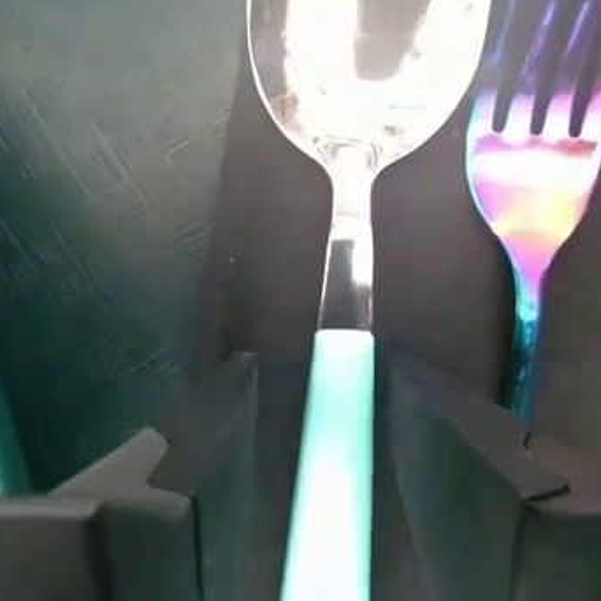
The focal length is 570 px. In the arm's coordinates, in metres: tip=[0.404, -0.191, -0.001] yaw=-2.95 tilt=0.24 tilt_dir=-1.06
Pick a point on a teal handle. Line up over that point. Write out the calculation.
Teal handle: pixel (329, 531)
Going straight down, the gripper lands at: (325, 379)
Gap right in the picture ≈ 0.001 m
Gap up in the picture ≈ -0.022 m
Picture right, in the arm's axes = (cos(yaw), sin(yaw)) = (cos(-2.95), sin(-2.95)) = (-0.982, -0.190)
Picture up, in the arm's axes = (-sin(yaw), cos(yaw)) = (0.190, -0.982)
Move = gap right × picture right + gap up × picture up = 0.001 × (-0.982, -0.190) + (-0.022) × (0.190, -0.982) = (-0.005, 0.021) m
New position = tip + move = (0.404, -0.191) + (-0.005, 0.021) = (0.399, -0.170) m
Length of the move = √((-0.005)² + 0.021²) = 0.022 m
Lined up already (within 0.02 m)? 0.022 ≥ 0.02, so no
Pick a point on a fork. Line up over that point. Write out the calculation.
Fork: pixel (547, 94)
Going straight down, the gripper lands at: (325, 379)
Gap right in the picture ≈ 0.036 m
Gap up in the picture ≈ 0.052 m
Picture right, in the arm's axes = (cos(yaw), sin(yaw)) = (cos(-2.95), sin(-2.95)) = (-0.982, -0.190)
Picture up, in the arm's axes = (-sin(yaw), cos(yaw)) = (0.190, -0.982)
Move = gap right × picture right + gap up × picture up = 0.036 × (-0.982, -0.190) + 0.052 × (0.190, -0.982) = (-0.025, -0.058) m
New position = tip + move = (0.404, -0.191) + (-0.025, -0.058) = (0.379, -0.249) m
Length of the move = √((-0.025)² + (-0.058)²) = 0.063 m
Lined up already (within 0.02 m)? 0.063 ≥ 0.02, so no
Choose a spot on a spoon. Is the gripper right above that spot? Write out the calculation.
Spoon: pixel (361, 85)
Going straight down, the gripper lands at: (325, 379)
Gap right in the picture ≈ 0.005 m
Gap up in the picture ≈ 0.053 m
Picture right, in the arm's axes = (cos(yaw), sin(yaw)) = (cos(-2.95), sin(-2.95)) = (-0.982, -0.190)
Picture up, in the arm's axes = (-sin(yaw), cos(yaw)) = (0.190, -0.982)
Move = gap right × picture right + gap up × picture up = 0.005 × (-0.982, -0.190) + 0.053 × (0.190, -0.982) = (0.005, -0.053) m
New position = tip + move = (0.404, -0.191) + (0.005, -0.053) = (0.409, -0.244) m
Length of the move = √(0.005² + (-0.053)²) = 0.053 m
Lined up (within 0.02 m)? 0.053 ≥ 0.02, so no
